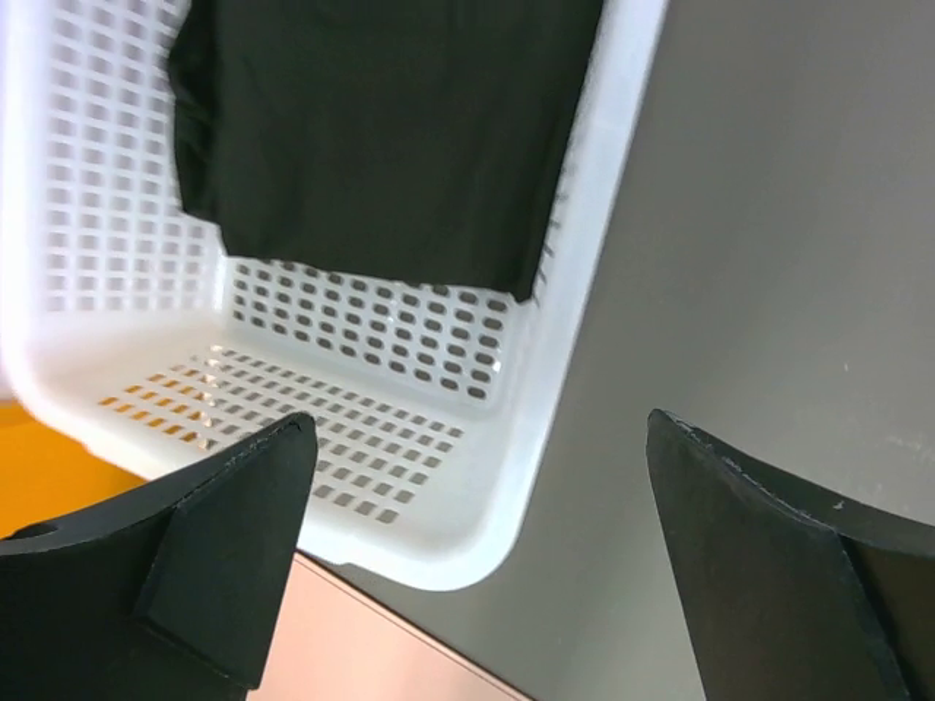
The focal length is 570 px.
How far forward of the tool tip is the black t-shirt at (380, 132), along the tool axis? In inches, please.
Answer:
about 6.9 inches
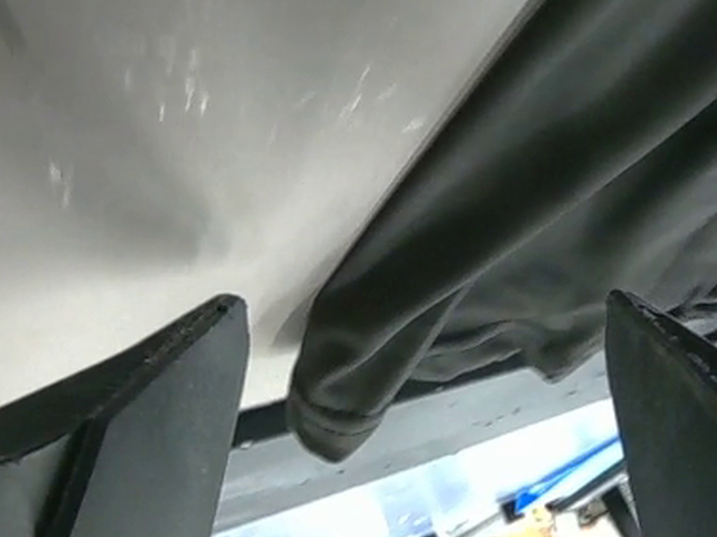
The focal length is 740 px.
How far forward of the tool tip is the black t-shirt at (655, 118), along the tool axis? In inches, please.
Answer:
about 1.2 inches
